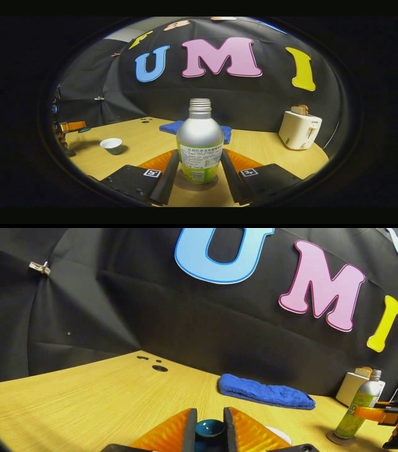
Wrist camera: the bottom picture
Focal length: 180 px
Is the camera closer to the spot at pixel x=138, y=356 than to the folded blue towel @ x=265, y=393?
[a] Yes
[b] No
b
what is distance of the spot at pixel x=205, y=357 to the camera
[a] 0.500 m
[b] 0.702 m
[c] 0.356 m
b
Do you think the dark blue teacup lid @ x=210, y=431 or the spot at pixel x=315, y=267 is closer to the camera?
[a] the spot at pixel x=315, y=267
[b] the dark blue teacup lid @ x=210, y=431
b
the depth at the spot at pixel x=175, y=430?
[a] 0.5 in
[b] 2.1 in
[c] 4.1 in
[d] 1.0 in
c
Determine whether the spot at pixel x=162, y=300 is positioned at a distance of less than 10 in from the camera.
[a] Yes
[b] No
b
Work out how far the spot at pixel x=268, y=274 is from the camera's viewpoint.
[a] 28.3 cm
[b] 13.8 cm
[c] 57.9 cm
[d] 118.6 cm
c
